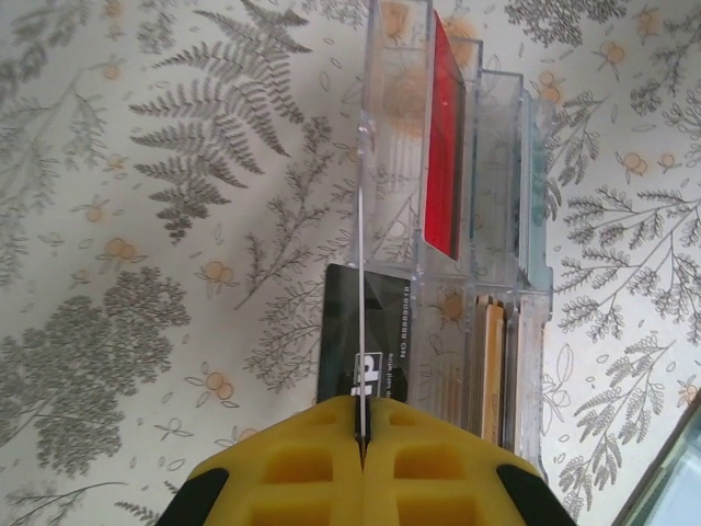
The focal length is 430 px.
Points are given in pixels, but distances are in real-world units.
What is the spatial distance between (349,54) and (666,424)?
274 mm

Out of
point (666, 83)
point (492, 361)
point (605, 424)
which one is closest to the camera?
point (492, 361)

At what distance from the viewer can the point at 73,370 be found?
0.24 meters

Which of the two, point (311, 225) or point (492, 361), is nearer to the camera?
point (492, 361)

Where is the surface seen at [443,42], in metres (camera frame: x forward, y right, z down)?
(0.171, 0.036, -0.089)

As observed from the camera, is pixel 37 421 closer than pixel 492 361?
No

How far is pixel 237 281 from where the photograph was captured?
9.49 inches

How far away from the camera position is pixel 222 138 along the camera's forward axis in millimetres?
252

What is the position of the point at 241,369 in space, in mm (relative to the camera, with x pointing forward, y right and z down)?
(235, -62, 58)

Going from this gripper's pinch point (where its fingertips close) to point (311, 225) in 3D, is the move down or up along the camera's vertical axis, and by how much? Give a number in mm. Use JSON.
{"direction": "up", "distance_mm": 56}

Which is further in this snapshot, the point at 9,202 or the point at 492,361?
the point at 9,202

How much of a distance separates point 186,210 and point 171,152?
1.46 inches

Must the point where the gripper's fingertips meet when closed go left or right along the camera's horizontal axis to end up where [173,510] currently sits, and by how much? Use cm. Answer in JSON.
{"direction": "left", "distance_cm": 2.5}

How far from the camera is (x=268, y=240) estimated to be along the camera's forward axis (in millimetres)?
244

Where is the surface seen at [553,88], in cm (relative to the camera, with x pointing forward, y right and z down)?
(25.1, 11.8, -10.4)

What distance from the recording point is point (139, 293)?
0.24m

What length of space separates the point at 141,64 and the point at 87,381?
19.1cm

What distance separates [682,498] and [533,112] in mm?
218

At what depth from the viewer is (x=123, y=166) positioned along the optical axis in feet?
0.82

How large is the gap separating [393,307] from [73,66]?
0.837 feet

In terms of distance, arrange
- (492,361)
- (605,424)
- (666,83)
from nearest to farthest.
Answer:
(492,361), (605,424), (666,83)

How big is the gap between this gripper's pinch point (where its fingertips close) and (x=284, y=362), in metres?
0.15

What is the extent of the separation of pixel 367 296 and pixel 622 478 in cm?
18.8

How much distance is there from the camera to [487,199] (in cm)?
24.2

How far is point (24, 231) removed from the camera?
0.813 ft

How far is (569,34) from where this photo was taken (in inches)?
10.04

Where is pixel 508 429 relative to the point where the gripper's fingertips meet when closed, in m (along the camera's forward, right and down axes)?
(0.078, 0.061, 0.033)
